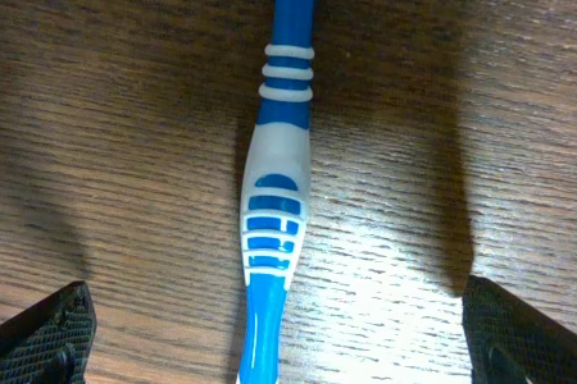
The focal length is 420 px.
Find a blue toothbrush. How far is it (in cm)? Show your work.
Pixel: (277, 167)
Edges: (249, 151), (309, 155)
Size in the image = sqrt((309 - 249)^2 + (155 - 151)^2) = 60 px
Actual size ≈ 1.1 cm
Distance from the camera = focal length * actual size / size in the image = 420 * 1.1 / 60 = 7.7 cm
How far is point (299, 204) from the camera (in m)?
0.078
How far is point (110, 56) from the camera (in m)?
0.081
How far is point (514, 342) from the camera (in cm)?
7.4
